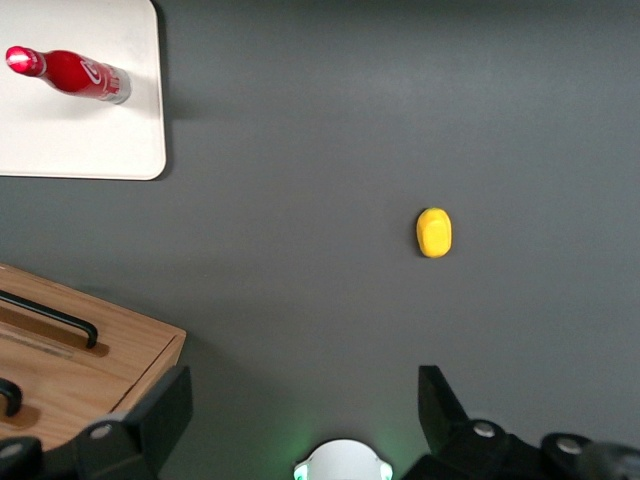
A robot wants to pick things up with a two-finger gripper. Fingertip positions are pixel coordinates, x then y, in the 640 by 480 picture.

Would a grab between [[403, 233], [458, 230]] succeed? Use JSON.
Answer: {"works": true}

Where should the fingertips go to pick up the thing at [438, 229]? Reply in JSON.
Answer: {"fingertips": [[409, 232], [452, 229]]}

